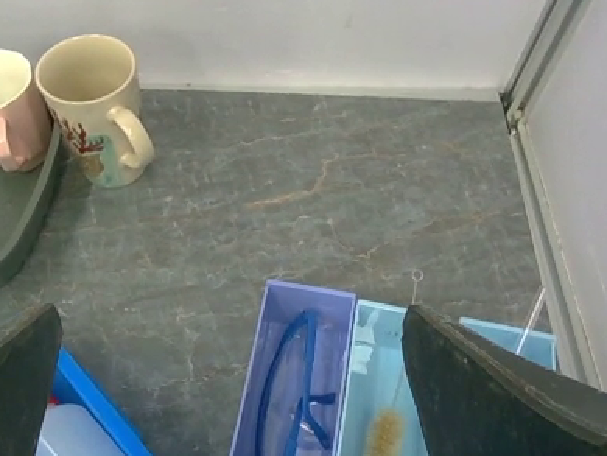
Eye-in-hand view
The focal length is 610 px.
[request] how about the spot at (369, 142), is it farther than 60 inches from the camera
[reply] No
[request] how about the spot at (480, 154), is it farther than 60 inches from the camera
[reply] No
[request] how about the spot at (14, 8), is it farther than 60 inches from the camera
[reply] No
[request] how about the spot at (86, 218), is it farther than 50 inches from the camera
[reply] No
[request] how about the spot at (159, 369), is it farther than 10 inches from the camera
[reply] Yes
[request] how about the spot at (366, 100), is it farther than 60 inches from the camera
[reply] No
